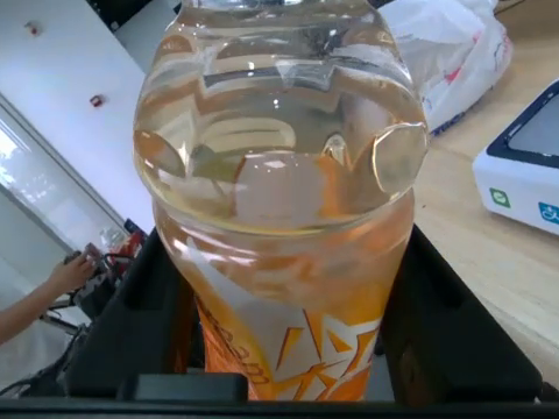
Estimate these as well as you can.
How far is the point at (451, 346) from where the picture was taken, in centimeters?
7.5 cm.

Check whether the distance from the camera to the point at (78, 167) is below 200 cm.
No.

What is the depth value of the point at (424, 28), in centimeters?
63.0 cm.

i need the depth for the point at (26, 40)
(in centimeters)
326.2 cm.

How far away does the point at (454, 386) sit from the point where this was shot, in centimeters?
6.7 cm.

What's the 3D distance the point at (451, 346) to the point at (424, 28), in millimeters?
670 mm.

